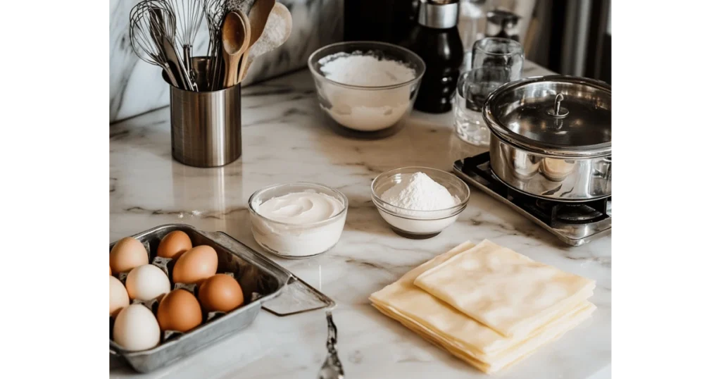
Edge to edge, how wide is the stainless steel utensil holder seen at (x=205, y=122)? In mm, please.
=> About 109mm, judging by the image.
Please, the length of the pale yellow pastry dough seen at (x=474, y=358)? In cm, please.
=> Around 26.0cm, longest side.
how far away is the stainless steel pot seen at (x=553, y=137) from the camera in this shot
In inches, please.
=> 65.6in from the camera.
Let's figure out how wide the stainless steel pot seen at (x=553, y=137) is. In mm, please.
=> Roughly 216mm.
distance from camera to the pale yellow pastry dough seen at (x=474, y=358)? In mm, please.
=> 1380mm or so.
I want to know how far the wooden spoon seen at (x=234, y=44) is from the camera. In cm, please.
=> Maybe 171.1cm.
